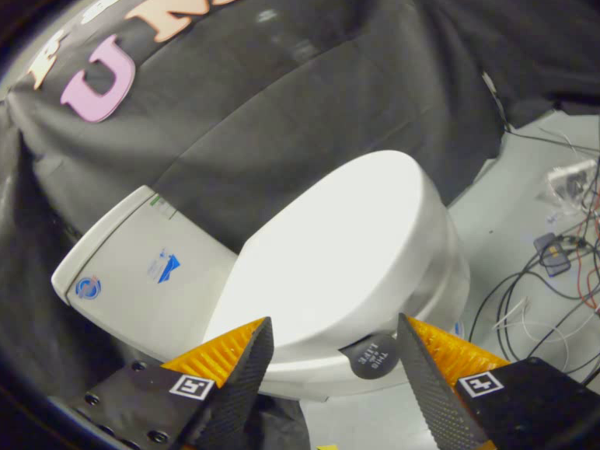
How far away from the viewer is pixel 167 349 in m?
0.37

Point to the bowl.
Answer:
(434, 285)

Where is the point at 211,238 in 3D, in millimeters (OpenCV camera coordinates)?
(-220, 39, 600)

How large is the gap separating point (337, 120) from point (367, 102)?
0.11 m

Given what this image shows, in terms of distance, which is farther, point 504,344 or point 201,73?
point 201,73

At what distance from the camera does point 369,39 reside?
55.6 centimetres

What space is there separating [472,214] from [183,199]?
0.91m

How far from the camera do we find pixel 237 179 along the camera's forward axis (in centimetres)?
71.6

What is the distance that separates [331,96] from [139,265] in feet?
2.22

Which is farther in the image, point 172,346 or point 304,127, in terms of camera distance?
point 304,127

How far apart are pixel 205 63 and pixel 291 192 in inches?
20.79

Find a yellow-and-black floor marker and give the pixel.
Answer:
(327,448)

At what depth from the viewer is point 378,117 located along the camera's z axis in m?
0.67

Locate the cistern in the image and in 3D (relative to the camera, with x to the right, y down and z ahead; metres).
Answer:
[139, 270], at (-0.316, 0.097, 0.417)

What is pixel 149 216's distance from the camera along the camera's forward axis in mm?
498

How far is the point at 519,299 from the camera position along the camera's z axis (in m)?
0.39

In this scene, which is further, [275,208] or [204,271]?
[275,208]

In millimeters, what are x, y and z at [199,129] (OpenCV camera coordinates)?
(-297, -306, 641)

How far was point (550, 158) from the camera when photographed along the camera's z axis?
54.3 centimetres

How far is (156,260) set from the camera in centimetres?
45.9
